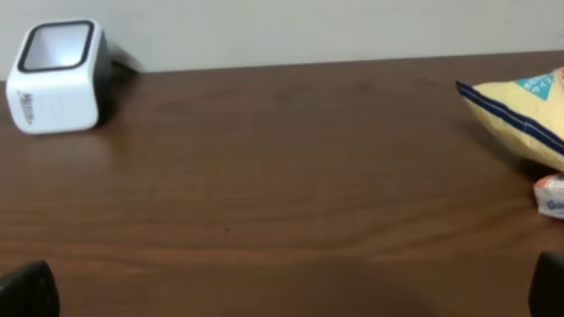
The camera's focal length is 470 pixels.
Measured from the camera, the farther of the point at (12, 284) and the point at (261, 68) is the point at (261, 68).
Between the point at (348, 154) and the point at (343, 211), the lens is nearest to the point at (343, 211).
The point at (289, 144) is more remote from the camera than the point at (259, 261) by 11.7cm.
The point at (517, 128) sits 35.7cm from the camera.
